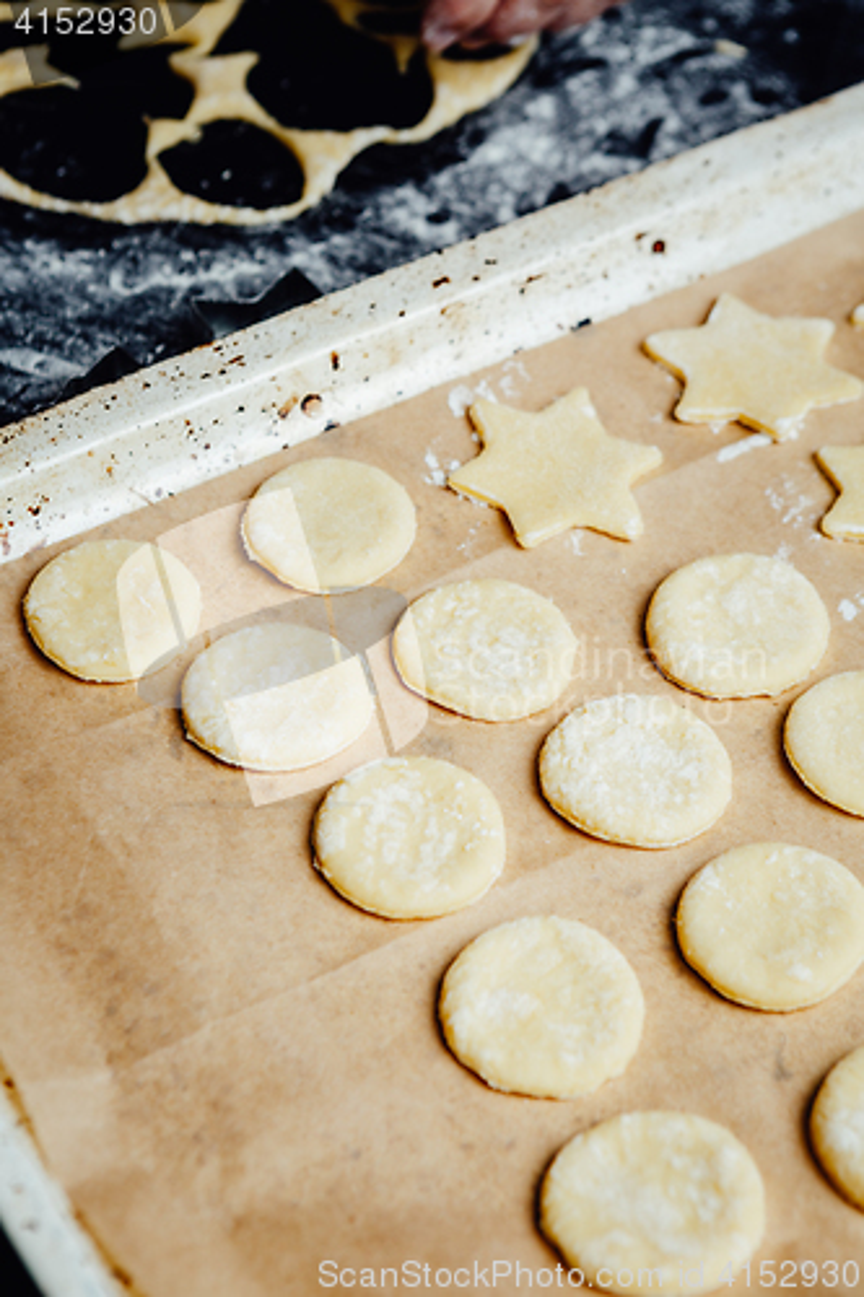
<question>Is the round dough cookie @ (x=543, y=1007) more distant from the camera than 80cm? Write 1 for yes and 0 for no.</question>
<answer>0</answer>
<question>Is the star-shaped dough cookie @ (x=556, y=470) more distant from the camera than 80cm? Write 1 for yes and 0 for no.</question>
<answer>0</answer>
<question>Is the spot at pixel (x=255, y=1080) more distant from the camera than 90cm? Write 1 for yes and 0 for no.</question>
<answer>0</answer>
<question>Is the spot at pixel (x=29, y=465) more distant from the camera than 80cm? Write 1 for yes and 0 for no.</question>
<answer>0</answer>
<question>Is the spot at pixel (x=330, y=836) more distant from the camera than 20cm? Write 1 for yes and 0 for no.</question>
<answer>1</answer>
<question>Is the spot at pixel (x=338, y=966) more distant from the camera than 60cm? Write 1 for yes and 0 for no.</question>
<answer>0</answer>
